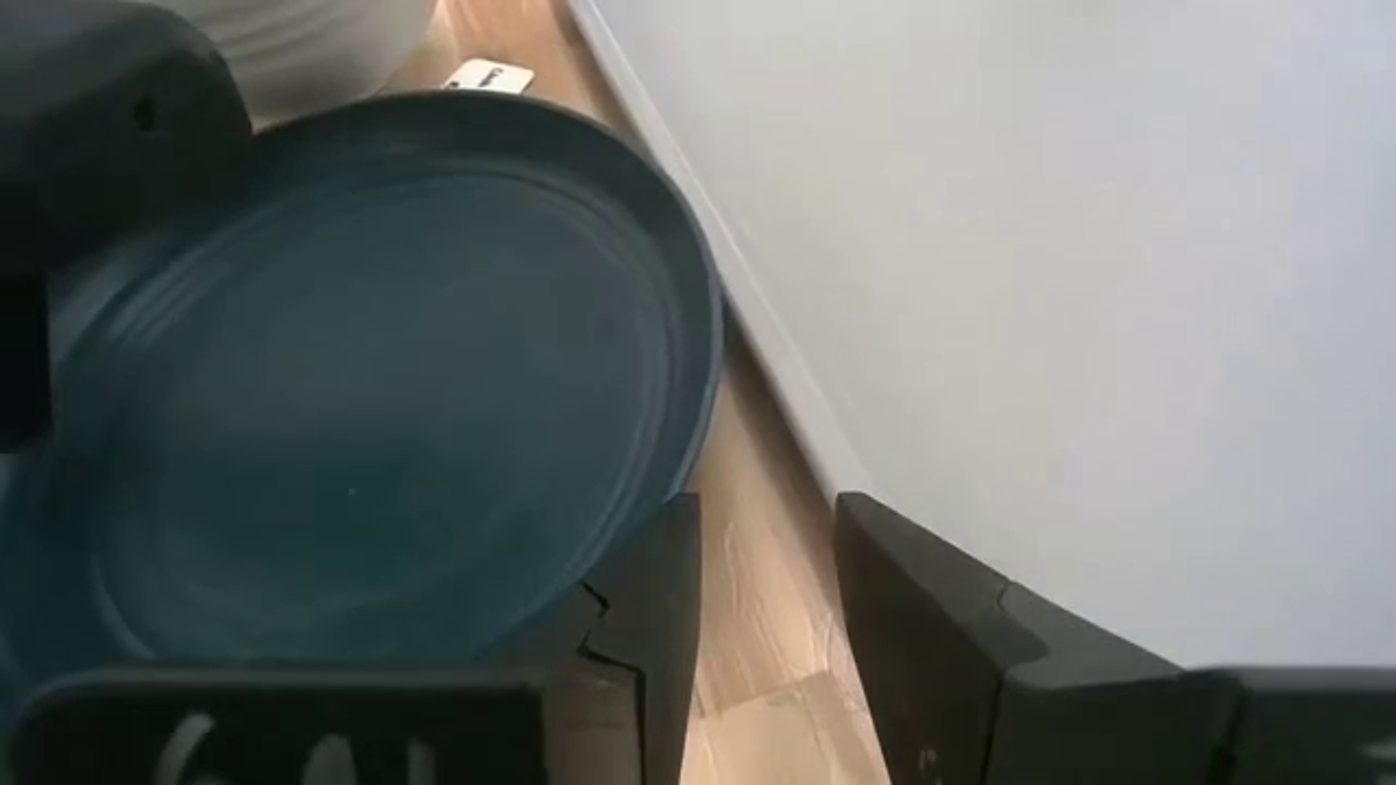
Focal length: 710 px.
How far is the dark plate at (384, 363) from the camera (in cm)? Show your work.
Physical size: about 17.6 cm
Edge pixels: (58, 421), (719, 347)
Apparent size = sqrt((719 - 58)^2 + (421 - 347)^2) = 665 px
Distance from the camera = focal length * physical size / apparent size = 710 * 17.6 / 665 = 18.8 cm
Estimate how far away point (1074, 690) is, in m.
0.050
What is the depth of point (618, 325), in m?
0.187
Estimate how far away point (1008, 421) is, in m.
0.183
